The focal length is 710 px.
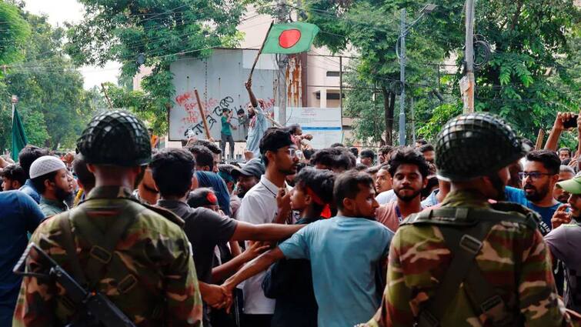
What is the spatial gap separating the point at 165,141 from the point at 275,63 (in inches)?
1005

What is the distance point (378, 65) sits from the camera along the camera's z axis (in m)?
28.1

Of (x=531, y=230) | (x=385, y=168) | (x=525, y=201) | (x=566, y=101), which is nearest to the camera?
(x=531, y=230)

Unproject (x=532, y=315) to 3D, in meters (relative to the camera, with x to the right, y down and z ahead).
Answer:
(0.87, 0.55, 2.56)

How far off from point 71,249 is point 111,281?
0.20 m

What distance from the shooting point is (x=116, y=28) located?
1117 inches

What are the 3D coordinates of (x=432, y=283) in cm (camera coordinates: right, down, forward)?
(54, 45, 268)

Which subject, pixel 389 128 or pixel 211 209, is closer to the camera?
pixel 211 209

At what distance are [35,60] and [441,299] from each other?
52076 mm

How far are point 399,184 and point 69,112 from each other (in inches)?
2257

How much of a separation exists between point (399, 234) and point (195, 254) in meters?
1.46

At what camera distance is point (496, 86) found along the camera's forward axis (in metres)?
24.4

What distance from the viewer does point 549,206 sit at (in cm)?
566

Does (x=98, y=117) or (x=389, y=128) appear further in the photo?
(x=389, y=128)

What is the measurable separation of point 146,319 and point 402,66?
23034 mm

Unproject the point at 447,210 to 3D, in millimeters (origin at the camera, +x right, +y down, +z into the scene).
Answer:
(607, 182, 2744)

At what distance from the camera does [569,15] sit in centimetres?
2252

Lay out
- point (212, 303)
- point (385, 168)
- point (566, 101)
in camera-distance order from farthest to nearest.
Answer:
point (566, 101) > point (385, 168) > point (212, 303)

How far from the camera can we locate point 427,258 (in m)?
2.69

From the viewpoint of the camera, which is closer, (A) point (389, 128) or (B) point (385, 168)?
(B) point (385, 168)

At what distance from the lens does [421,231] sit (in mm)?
2750

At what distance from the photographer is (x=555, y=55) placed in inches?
1070

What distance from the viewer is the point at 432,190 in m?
6.61
